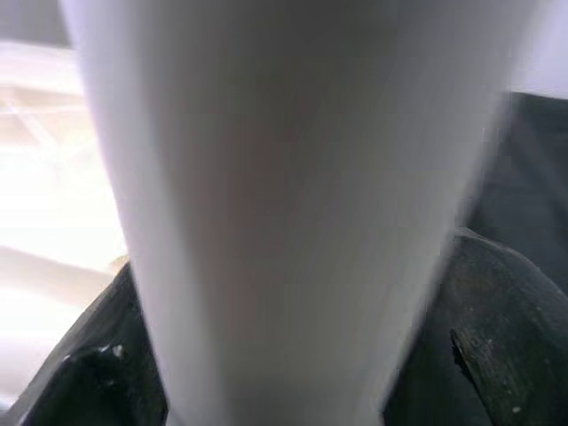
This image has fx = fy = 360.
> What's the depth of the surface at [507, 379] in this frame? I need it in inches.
2.4 in.
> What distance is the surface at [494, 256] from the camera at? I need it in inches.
2.6 in.
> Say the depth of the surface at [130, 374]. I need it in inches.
2.3 in.
